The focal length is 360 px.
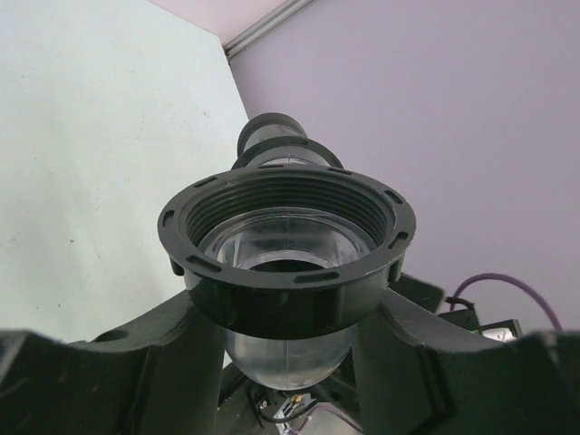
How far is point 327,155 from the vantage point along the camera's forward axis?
190 millimetres

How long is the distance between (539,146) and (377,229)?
74.0 centimetres

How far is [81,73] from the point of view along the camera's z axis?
502 millimetres

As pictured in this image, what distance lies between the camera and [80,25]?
528 mm

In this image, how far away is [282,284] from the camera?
8.1cm

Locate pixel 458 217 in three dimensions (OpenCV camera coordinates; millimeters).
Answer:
(355, -3, 764)

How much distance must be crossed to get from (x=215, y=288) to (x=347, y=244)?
5.8 cm

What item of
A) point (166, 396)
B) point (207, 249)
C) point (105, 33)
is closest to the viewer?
point (166, 396)

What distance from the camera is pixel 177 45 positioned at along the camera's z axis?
0.720 metres

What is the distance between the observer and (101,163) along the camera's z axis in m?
0.485

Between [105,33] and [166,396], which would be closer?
[166,396]

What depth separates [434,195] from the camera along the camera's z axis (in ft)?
2.553

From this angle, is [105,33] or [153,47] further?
[153,47]

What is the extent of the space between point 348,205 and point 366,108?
0.746m

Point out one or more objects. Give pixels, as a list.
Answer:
- ring nut (288,245)
- clear cup (288,349)

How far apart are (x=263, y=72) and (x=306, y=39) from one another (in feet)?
0.445

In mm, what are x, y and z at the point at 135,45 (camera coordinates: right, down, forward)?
(-272, -301, 616)

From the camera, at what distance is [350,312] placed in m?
0.090
